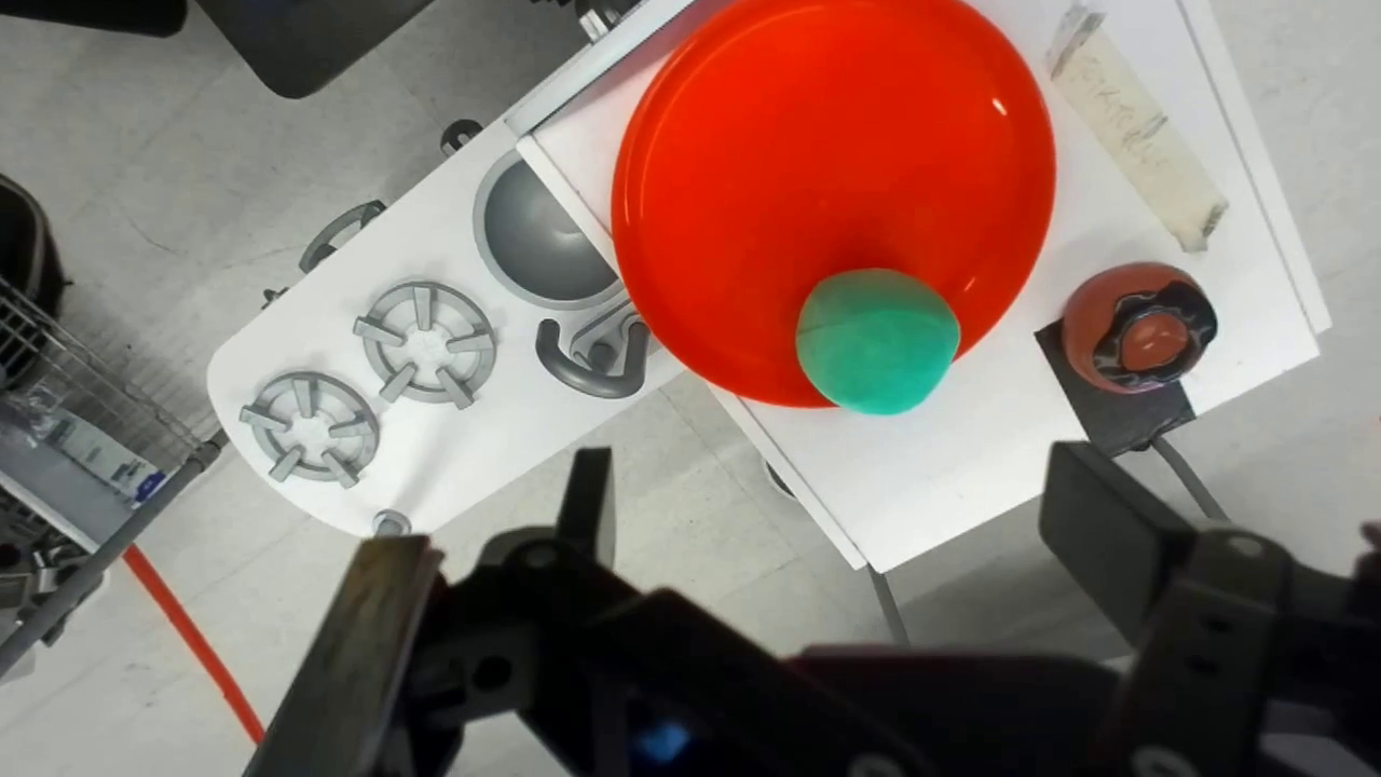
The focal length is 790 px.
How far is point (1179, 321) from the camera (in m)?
0.34
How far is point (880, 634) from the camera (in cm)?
158.6
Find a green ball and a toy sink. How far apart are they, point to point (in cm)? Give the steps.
Green ball: at (877, 342), depth ≈ 31.8 cm
Toy sink: at (545, 231), depth ≈ 77.5 cm
Offset across the image ≈ 25.5 cm
Depth offset = 77.5 - 31.8 = 45.7 cm
Distance = √(offset across the image² + depth offset²) = √(25.5² + 45.7²) = 52.3 cm
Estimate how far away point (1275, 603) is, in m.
0.10
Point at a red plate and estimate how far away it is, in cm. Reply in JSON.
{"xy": [831, 141], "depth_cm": 33.0}
